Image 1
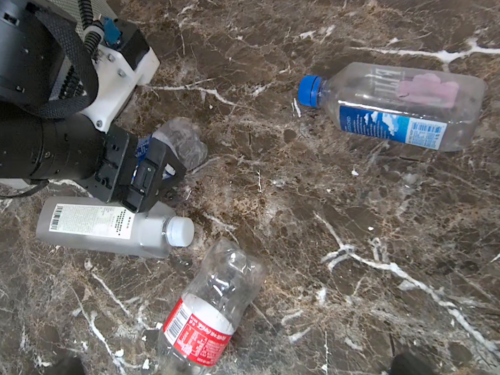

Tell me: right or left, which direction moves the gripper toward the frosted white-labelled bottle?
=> left
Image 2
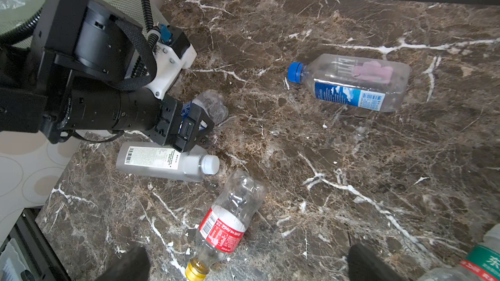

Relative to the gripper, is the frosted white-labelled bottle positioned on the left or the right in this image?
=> left
